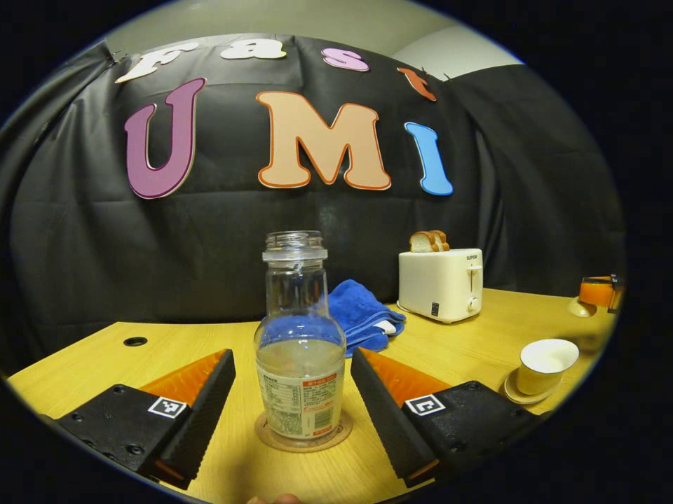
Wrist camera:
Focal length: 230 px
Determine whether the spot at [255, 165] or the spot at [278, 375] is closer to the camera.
I'd say the spot at [278, 375].
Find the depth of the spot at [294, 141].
17.5 inches.
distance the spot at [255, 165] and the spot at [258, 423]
It comes to 19.6 inches.
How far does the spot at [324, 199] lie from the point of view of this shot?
Its depth is about 19.1 inches.
